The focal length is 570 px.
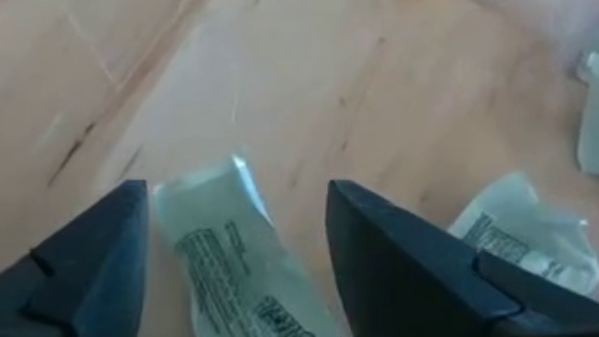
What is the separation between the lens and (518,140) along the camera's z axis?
0.507ft

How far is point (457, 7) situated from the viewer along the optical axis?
0.167m

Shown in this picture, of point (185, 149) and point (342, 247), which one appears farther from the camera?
point (185, 149)

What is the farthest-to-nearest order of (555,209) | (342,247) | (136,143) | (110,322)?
1. (555,209)
2. (136,143)
3. (342,247)
4. (110,322)

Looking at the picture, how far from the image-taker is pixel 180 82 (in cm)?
13.6

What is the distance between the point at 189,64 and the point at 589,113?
0.099 meters

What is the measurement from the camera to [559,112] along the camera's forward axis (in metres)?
0.161

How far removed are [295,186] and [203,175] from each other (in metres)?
0.022

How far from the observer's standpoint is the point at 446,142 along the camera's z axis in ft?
0.488

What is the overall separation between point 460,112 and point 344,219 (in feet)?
0.218

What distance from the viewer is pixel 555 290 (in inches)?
2.90

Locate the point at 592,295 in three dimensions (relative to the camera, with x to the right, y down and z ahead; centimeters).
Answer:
(6.3, 2.7, 14.3)

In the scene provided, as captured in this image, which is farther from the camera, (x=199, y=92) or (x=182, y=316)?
(x=199, y=92)

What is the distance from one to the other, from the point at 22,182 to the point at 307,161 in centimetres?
6.4

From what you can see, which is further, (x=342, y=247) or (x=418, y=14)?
(x=418, y=14)

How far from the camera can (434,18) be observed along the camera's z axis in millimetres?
163

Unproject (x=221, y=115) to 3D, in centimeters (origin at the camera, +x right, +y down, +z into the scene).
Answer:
(-1.9, -1.3, 13.5)

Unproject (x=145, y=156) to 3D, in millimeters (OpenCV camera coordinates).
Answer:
(-35, -3, 126)

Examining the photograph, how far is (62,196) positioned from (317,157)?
0.059 meters

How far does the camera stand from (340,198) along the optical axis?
0.102 meters

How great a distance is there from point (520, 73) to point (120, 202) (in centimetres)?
11.6

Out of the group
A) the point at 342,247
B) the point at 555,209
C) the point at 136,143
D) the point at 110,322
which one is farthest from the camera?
the point at 555,209

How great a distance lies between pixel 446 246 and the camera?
84 mm
